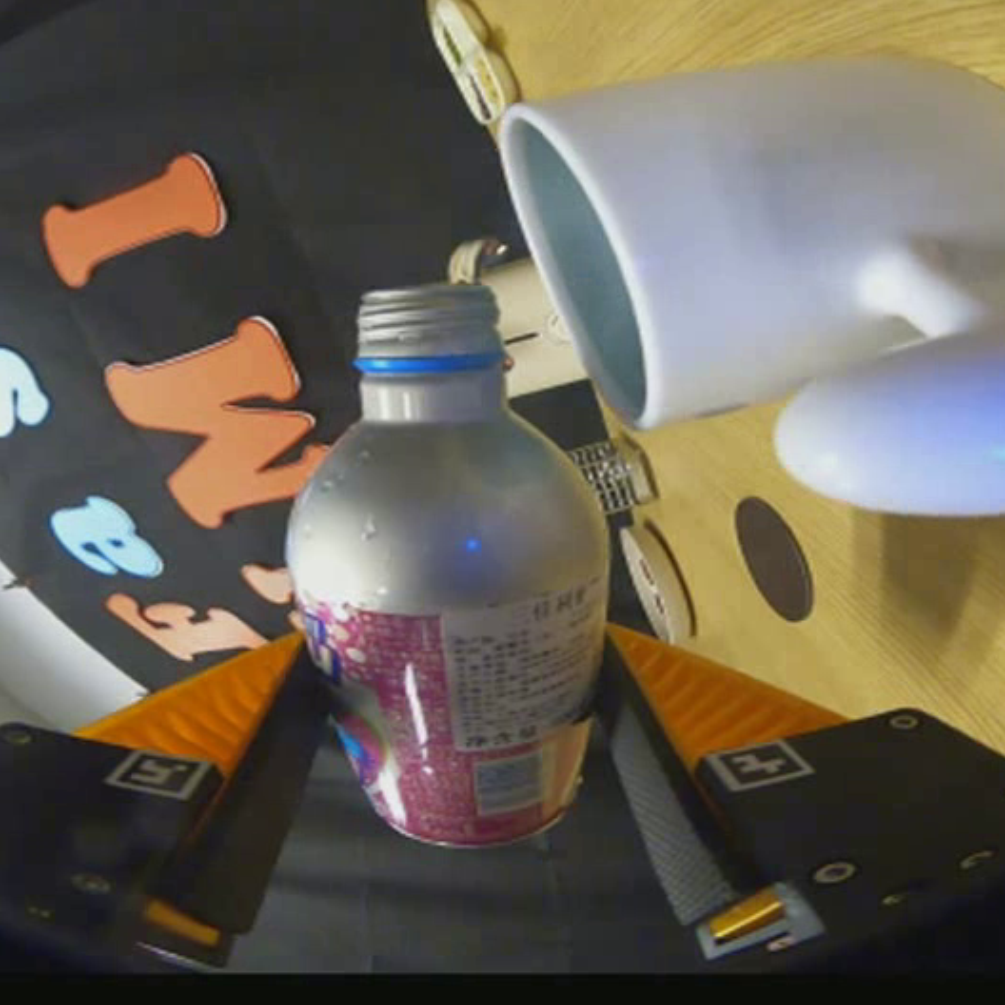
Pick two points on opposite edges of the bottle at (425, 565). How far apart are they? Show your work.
Actual size ≈ 5.5 cm
Edges: (288, 565), (608, 565)
Apparent size = 608 - 288 = 320 px
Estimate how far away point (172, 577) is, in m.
0.878
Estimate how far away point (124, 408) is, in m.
0.728
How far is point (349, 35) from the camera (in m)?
0.510
